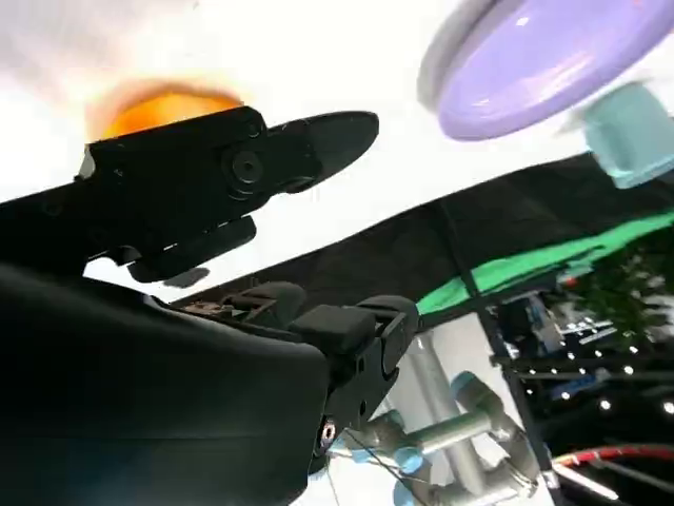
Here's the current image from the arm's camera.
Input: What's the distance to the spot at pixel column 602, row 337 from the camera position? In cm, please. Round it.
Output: 451 centimetres
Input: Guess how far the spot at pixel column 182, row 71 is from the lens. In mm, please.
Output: 221 millimetres
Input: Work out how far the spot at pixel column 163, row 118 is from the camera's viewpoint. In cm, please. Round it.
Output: 23 centimetres
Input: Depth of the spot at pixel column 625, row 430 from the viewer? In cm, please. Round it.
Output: 456 centimetres
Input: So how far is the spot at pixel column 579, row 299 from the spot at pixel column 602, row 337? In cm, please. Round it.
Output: 52 centimetres
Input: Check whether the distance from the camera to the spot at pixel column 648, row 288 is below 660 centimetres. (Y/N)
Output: Y
